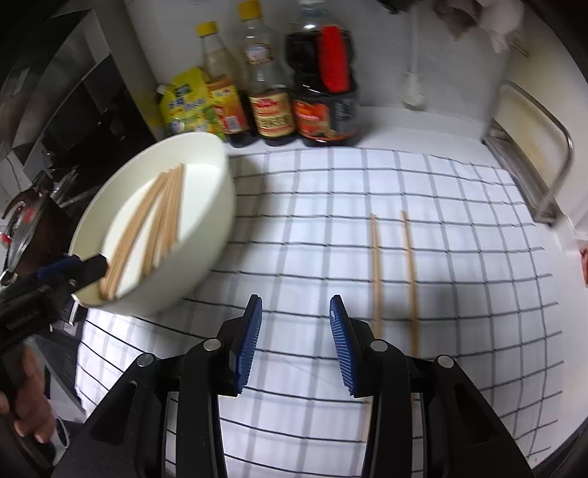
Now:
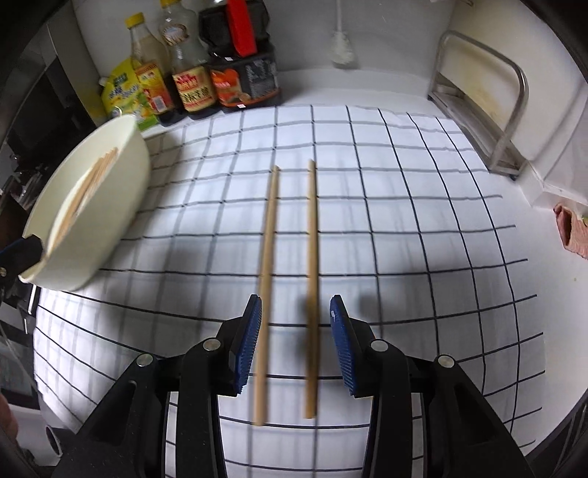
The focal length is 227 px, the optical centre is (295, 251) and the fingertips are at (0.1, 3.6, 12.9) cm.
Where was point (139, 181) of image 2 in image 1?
[231, 211]
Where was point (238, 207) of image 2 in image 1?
[343, 253]
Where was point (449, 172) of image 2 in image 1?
[506, 227]
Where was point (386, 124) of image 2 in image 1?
[458, 177]
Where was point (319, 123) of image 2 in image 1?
[405, 172]
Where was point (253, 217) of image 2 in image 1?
[359, 264]
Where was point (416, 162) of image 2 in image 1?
[482, 217]
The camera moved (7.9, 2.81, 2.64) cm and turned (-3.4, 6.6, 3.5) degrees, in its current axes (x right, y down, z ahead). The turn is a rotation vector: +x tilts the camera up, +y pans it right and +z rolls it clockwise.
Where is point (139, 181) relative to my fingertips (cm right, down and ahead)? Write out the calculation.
In image 1: (231, 211)
Lens distortion: too large to triangulate
Estimated depth: about 21.3 cm
Right of the camera: about -18.5 cm
Down from the camera: about -8.3 cm
Offset = (right, down, depth) - fingertips = (-18.5, -8.3, 21.3) - (0.1, 3.6, 12.9) = (-18.6, -11.9, 8.4) cm
If I closed now, would that point be between the fingertips? no
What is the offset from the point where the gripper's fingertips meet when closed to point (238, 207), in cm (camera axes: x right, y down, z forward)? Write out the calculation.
In image 1: (343, 253)
Lens distortion: small
Without the rotation = (343, 253) rotated by (3.4, -6.6, -3.5) degrees = (316, 237)
Shift in x = 316 - 238 = 78 px
Pixels from centre = 316 - 295 = 21 px
Depth = (focal length * move right - pixels from centre * move ahead) / shift = (227 * 7.9 - 21 * 2.64) / 78 = (1793.3 - 55.44) / 78 = 1737.86 / 78 = 22.3 cm
Right of the camera: about -5.8 cm
Down from the camera: about -4.4 cm
Offset = (right, down, depth) - fingertips = (-5.8, -4.4, 22.3) - (0.1, 3.6, 12.9) = (-5.9, -8.0, 9.4) cm
If I closed now, would that point be between the fingertips? no
